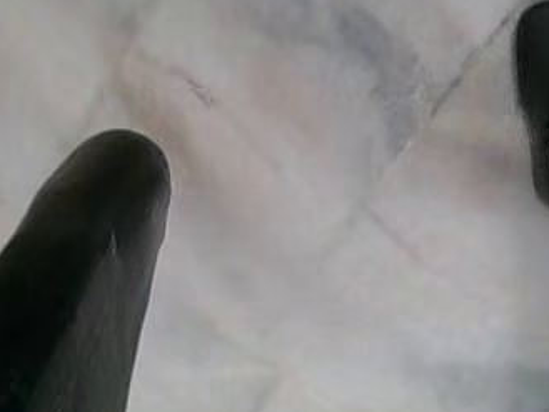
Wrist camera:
Measured in 3D, the distance from point (84, 105) to point (366, 57) is 0.25 meters.
The depth of point (479, 284) is 0.57 meters.
As far as I can tell, point (337, 407) is 0.62 meters from the camera.
Looking through the camera, point (84, 105) is about 0.60 meters away.
From the lens, point (366, 57) is about 0.55 meters away.
The camera sees point (157, 130) at a depth of 0.60 meters.
Straight-line distance, point (157, 130) to point (337, 407): 0.30 meters.
Seen from the camera, point (392, 124) lies at a depth of 0.56 meters.
